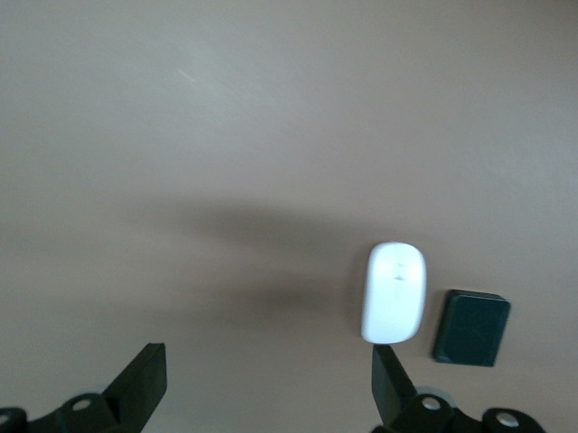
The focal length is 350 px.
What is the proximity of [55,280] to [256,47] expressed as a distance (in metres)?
0.29

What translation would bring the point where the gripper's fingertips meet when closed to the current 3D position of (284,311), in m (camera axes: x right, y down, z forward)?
(0.003, 0.035, 0.207)

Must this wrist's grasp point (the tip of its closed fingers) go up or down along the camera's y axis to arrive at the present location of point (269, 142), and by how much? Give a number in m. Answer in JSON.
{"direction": "up", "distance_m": 0.136}

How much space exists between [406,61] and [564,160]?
20.9 centimetres

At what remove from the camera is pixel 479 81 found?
0.35 metres

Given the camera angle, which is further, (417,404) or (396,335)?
(396,335)

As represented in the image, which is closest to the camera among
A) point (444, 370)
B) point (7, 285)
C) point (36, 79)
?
point (36, 79)

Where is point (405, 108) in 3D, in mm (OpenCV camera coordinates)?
(112, -110, 344)

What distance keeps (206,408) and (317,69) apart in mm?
373

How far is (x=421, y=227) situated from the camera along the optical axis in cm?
37.1

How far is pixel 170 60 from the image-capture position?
309 millimetres

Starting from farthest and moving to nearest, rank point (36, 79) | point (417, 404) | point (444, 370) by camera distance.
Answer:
point (444, 370)
point (36, 79)
point (417, 404)

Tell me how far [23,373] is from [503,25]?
587 millimetres

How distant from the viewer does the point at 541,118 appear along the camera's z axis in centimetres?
36.3

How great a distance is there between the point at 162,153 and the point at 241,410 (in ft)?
0.95

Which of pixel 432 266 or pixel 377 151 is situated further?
pixel 432 266

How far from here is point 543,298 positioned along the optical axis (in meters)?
0.41

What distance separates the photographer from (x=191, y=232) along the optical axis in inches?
13.48

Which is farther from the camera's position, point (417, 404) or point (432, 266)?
point (432, 266)

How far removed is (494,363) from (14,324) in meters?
0.51

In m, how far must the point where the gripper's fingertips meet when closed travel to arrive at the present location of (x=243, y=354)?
0.23

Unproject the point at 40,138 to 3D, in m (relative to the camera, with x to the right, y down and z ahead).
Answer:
(-0.224, -0.073, 0.309)

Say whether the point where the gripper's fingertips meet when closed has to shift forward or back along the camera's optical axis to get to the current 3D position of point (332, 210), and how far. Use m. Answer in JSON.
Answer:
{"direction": "forward", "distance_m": 0.191}

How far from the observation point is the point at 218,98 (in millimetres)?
321

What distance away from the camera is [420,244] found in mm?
374

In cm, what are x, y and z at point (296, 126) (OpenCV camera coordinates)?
(0.5, -9.0, 33.4)

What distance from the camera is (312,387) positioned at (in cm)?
39.4
